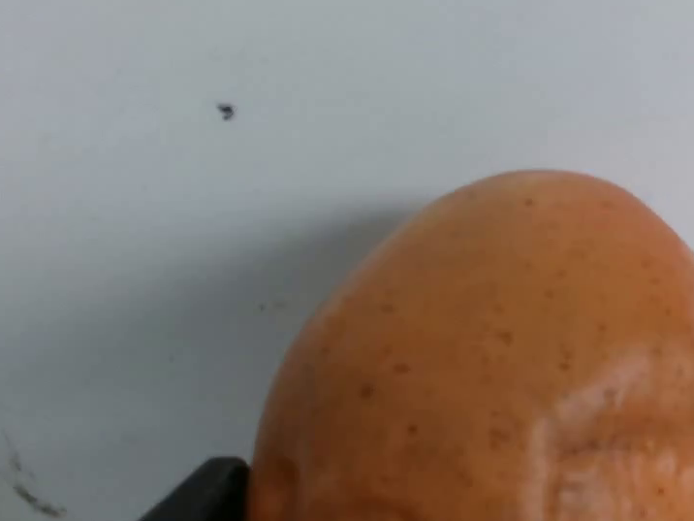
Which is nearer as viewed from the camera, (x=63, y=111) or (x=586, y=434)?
(x=586, y=434)

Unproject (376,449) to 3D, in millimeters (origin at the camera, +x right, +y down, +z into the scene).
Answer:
(3, 18, 84)

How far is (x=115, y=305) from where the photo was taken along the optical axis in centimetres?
15.9

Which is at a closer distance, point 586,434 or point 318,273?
point 586,434

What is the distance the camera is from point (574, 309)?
8.7 centimetres

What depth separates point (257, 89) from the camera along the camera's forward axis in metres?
0.154

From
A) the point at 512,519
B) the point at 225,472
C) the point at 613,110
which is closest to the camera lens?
the point at 512,519

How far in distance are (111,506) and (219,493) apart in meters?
0.060

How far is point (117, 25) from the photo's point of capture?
15.9 cm

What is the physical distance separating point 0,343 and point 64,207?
26mm

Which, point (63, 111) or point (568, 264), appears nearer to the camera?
point (568, 264)

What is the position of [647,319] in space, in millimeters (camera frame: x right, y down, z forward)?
(31, 6, 89)

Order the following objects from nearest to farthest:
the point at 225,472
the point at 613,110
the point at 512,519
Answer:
the point at 512,519, the point at 225,472, the point at 613,110

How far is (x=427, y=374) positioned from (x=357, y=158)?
0.072 meters

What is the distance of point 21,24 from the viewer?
162 mm

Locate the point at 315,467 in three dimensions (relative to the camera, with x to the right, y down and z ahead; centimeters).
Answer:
(-0.3, 2.1, 8.9)

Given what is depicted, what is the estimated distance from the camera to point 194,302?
0.512 ft

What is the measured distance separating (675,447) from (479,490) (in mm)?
22

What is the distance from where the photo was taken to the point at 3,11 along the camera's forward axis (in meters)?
0.163

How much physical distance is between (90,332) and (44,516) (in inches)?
1.31

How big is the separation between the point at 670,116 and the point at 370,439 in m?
0.087

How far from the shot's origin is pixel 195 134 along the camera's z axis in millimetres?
156

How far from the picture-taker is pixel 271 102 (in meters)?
0.154
